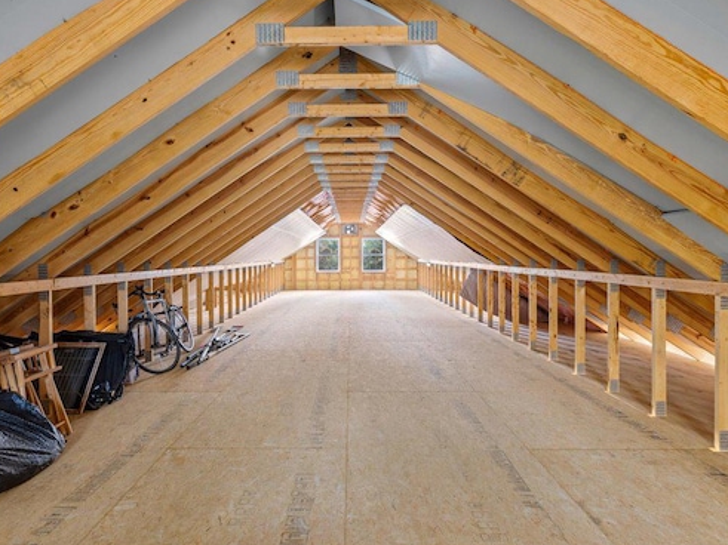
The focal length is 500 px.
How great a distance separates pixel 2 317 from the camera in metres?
4.57

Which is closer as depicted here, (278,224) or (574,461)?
(574,461)

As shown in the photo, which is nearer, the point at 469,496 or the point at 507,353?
the point at 469,496

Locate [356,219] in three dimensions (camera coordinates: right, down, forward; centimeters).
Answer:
(-22, -149, 1398)

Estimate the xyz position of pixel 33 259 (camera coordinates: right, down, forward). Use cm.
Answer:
(-252, -10, 368)

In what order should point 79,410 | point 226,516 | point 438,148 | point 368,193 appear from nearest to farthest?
point 226,516 < point 79,410 < point 438,148 < point 368,193

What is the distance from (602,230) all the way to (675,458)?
1.75 metres

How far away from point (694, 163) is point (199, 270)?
6.34 metres

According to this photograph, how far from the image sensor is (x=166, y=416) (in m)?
3.48

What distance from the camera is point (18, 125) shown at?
8.22ft

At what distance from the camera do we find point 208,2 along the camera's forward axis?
266 centimetres

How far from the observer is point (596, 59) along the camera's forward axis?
2.56 meters

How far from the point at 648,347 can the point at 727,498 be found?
5192mm

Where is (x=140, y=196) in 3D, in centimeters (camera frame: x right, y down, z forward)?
(-193, -66, 419)

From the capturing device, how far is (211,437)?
120 inches

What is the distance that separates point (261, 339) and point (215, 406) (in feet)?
9.70

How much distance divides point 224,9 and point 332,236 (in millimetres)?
14347

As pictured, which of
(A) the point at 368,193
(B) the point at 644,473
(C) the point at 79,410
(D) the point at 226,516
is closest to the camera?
(D) the point at 226,516

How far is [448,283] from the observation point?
11.7 metres

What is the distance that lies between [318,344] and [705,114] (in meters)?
4.91

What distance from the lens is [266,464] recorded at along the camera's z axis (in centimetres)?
268

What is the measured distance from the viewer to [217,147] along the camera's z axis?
14.1 feet

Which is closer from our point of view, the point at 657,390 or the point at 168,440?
the point at 168,440
